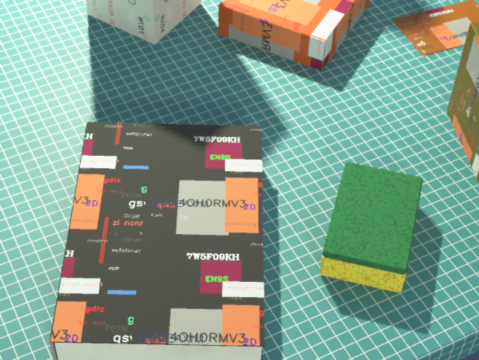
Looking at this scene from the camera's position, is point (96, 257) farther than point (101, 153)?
No

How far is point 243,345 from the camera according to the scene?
553 millimetres

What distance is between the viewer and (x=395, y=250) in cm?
61.4

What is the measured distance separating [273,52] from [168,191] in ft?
0.684

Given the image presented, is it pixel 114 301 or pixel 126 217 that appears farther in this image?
pixel 126 217

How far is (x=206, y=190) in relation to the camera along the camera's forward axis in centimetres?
63.6

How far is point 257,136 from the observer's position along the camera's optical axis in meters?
0.673

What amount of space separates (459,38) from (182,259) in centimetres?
36.1

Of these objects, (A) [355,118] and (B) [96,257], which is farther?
(A) [355,118]

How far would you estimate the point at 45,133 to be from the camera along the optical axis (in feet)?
2.352

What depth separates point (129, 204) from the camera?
62.6cm

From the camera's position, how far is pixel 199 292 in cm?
57.8

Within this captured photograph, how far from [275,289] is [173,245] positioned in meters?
0.077

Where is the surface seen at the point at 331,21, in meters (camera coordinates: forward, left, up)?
(0.770, -0.077, 0.133)

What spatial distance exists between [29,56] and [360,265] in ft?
1.141

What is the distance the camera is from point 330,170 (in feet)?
2.292

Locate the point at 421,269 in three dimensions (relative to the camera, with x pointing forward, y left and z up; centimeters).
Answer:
(63.7, -12.7, -6.2)
